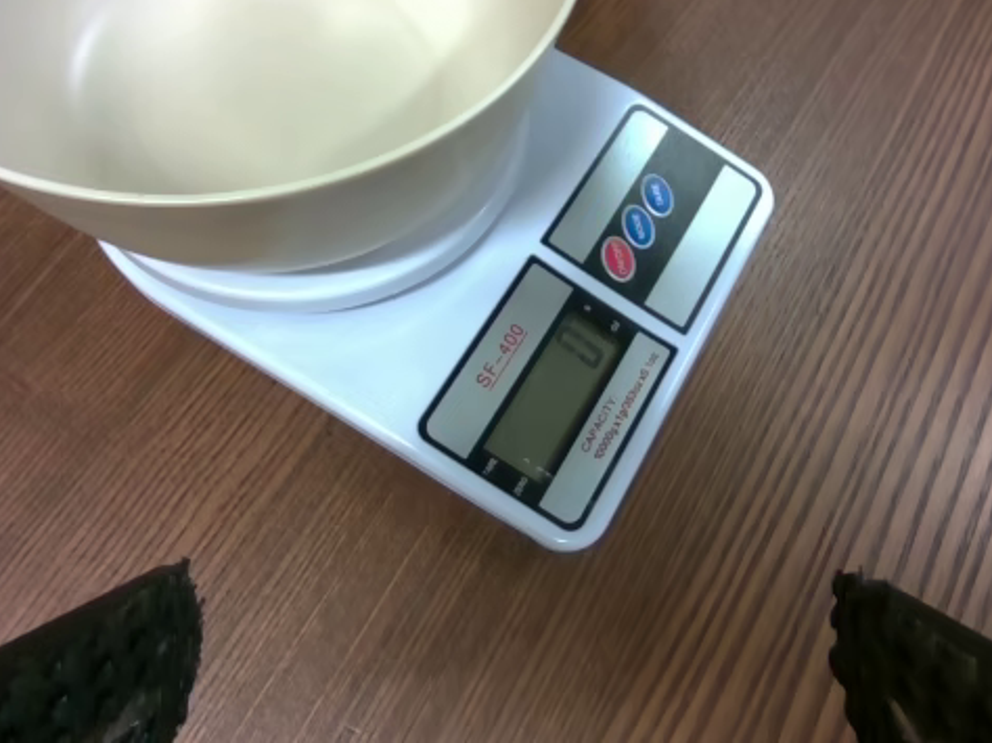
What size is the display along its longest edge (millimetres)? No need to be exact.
~51 millimeters

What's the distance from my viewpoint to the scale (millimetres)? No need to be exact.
~207 millimeters

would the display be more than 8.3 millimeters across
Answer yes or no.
yes

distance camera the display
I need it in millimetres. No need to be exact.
~208 millimeters

